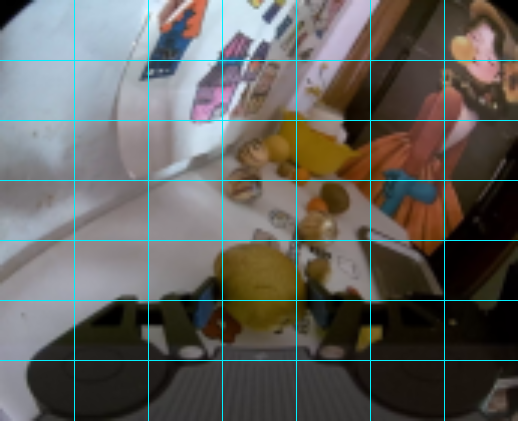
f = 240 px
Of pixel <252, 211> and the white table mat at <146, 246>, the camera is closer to the white table mat at <146, 246>.
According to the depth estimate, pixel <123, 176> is 7.2in from the camera.
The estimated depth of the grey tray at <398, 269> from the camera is 15.1in.
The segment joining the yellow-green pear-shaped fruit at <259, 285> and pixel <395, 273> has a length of 13.5in.
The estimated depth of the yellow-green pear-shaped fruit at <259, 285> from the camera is 5.0in.
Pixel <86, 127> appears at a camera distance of 4.5in.
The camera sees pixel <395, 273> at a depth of 14.5in.
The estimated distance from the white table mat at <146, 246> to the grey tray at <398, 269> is 16.1in.
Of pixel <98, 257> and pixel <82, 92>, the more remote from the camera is pixel <98, 257>.
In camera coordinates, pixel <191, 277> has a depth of 7.2in.
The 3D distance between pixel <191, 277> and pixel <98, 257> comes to 3.0in.
